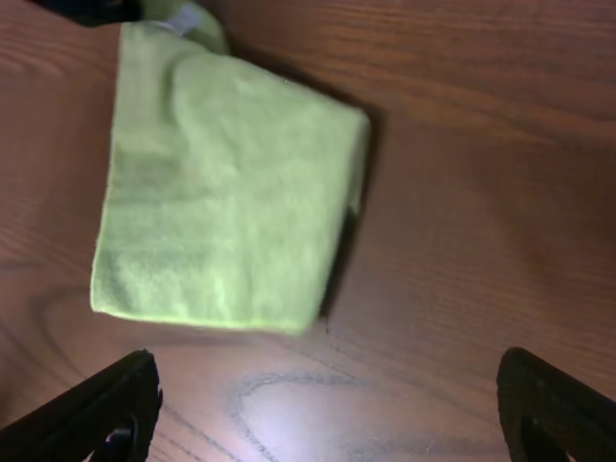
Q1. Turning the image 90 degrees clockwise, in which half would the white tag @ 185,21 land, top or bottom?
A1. top

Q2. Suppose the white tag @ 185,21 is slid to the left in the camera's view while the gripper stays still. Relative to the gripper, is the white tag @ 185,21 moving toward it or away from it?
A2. away from it

